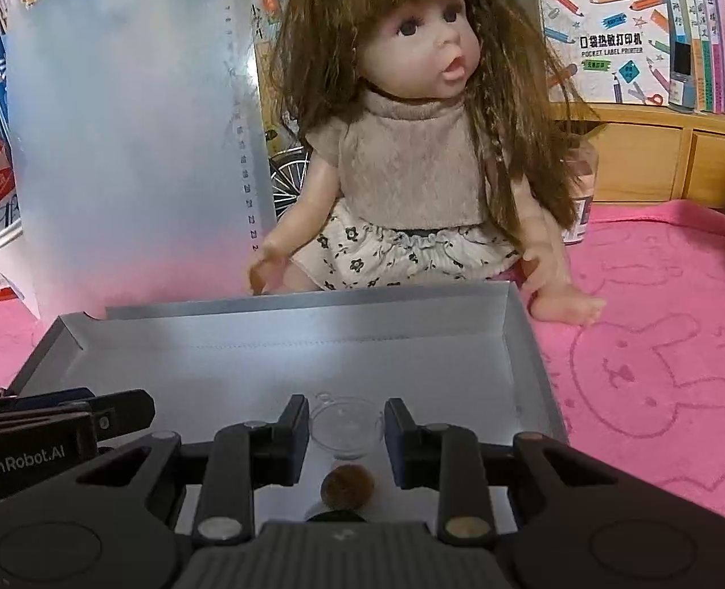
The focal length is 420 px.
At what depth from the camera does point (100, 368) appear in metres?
0.242

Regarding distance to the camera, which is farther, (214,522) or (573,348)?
(573,348)

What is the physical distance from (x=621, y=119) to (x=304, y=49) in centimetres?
23.9

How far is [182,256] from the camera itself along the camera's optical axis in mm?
280

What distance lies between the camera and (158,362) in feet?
0.786

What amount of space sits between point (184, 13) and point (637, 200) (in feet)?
1.254

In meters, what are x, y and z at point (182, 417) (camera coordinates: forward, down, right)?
(0.204, 0.065, -0.095)

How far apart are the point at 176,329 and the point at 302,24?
18.7 cm

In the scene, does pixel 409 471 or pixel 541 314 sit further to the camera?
pixel 541 314

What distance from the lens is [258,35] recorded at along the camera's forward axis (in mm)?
250

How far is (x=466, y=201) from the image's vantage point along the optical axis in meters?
0.237

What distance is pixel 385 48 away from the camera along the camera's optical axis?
179 millimetres

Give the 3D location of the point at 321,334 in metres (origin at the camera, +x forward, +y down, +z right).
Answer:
(0.231, 0.021, -0.022)

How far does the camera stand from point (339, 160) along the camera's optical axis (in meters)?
0.249

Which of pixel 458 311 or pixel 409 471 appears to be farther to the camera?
pixel 458 311

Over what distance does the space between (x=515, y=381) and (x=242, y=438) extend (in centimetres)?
14.6

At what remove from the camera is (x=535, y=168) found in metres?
0.221

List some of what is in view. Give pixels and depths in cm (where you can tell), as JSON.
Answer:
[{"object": "shallow grey box", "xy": [293, 317], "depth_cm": 22.9}, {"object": "brown coin-like disc", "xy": [347, 485], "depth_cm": 15.5}, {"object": "small clear round dish", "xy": [347, 425]}, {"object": "doll", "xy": [418, 158], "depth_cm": 23.0}]
